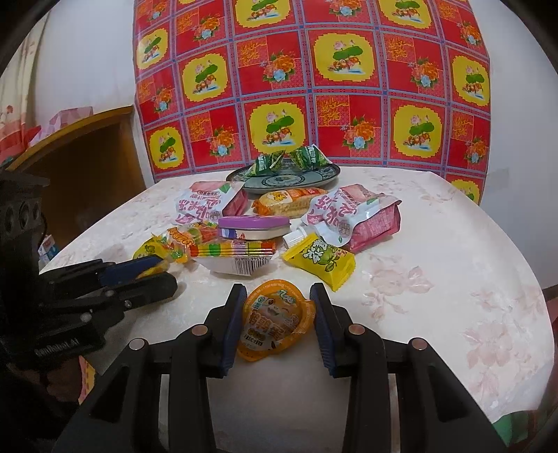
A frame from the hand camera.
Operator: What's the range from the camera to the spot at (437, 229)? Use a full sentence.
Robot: The distance between the lens and the spot at (437, 229) is 16.8 cm.
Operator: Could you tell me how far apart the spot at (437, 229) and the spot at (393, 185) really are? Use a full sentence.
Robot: Measured point to point, the spot at (437, 229) and the spot at (393, 185) are 12.1 cm apart.
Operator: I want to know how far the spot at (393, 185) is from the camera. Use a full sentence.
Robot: The spot at (393, 185) lies at roughly 27.1 cm from the camera.
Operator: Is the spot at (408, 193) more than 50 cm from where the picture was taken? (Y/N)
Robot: N.
